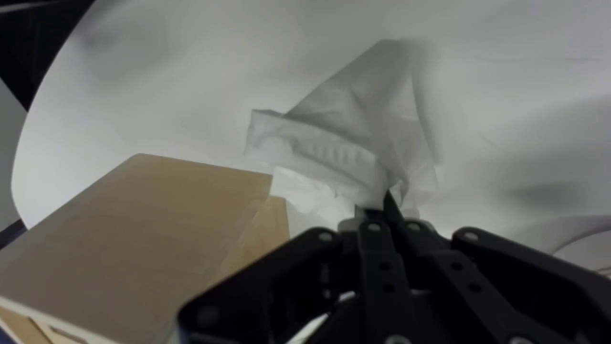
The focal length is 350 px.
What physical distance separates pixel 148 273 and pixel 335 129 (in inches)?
5.12

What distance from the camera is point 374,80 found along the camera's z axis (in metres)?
0.17

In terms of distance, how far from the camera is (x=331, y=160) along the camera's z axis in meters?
0.16

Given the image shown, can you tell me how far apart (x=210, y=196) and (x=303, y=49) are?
4.64 inches

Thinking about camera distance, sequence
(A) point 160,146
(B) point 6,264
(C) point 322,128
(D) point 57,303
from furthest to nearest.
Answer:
(A) point 160,146
(B) point 6,264
(D) point 57,303
(C) point 322,128

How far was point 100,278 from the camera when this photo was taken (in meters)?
0.19

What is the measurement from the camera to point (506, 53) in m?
0.17

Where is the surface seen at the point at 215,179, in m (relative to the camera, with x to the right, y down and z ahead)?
(-0.069, 0.005, 0.262)

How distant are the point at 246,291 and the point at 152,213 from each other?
166 millimetres

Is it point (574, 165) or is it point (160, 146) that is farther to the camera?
point (160, 146)

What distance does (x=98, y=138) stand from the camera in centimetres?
30.9

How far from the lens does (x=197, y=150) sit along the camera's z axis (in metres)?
0.27

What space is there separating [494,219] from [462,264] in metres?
0.14

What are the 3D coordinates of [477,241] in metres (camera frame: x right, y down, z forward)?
(0.056, 0.023, 0.116)

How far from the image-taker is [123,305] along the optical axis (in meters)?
0.18

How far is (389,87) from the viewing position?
172 mm

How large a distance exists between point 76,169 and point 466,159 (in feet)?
1.16

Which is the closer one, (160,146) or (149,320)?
(149,320)

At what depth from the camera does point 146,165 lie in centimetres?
28.4

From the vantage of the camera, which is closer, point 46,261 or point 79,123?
point 46,261

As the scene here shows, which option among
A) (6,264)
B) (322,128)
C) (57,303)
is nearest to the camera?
(322,128)

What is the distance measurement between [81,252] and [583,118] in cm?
28.3

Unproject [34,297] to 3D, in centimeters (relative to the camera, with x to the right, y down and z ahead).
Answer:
(-14.4, 6.5, 18.5)
